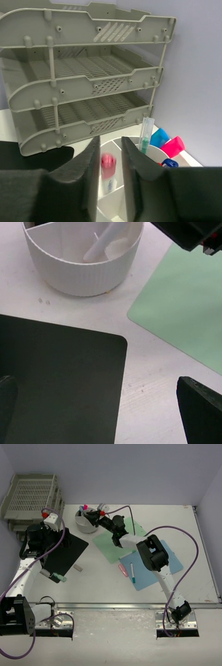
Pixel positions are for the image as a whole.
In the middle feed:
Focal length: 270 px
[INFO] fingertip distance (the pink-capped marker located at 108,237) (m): 0.191
